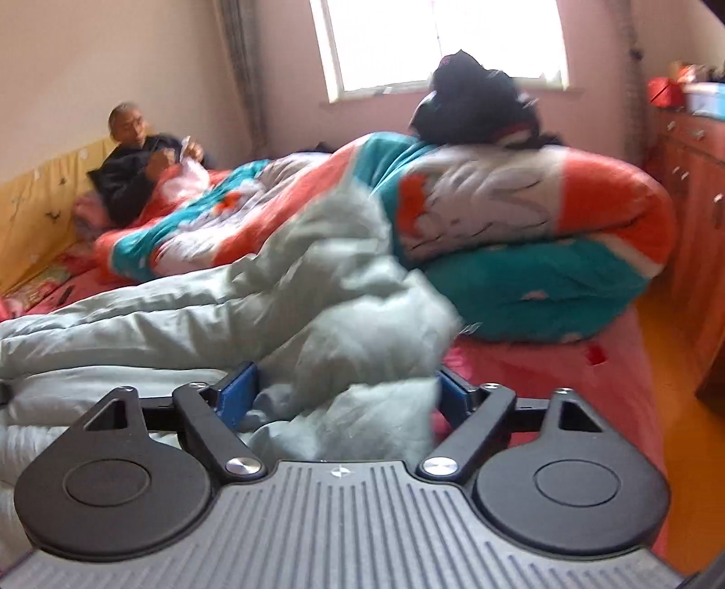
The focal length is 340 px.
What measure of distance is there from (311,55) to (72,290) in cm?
193.8

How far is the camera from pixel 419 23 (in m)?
1.447

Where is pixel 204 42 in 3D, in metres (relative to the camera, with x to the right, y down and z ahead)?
(-1.061, -1.759, 1.612)

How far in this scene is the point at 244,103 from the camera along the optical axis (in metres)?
1.994

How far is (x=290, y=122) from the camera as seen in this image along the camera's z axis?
2113mm

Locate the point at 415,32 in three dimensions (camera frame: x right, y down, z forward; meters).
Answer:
(0.333, -1.568, 1.496)

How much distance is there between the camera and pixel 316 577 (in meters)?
0.034

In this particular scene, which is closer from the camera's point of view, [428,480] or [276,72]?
[428,480]

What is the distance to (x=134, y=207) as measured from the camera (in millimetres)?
1153

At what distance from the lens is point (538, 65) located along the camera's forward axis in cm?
130.7

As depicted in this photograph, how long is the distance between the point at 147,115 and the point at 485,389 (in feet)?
7.126

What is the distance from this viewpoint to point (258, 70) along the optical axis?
188.4 centimetres

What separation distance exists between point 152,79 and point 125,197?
959 mm

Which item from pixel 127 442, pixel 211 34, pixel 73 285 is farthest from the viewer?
pixel 211 34

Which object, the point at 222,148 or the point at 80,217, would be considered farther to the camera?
the point at 222,148

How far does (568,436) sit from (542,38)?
2.056m

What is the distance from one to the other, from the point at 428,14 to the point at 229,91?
143.2 centimetres

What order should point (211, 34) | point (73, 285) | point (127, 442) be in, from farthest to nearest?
point (211, 34) > point (73, 285) > point (127, 442)

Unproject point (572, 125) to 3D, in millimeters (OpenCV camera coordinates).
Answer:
(1151, -936, 1359)

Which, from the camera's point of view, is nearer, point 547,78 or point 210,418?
point 210,418

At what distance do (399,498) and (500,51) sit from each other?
2.075 m

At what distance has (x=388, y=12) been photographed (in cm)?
147.1

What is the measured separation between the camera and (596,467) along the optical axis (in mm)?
49
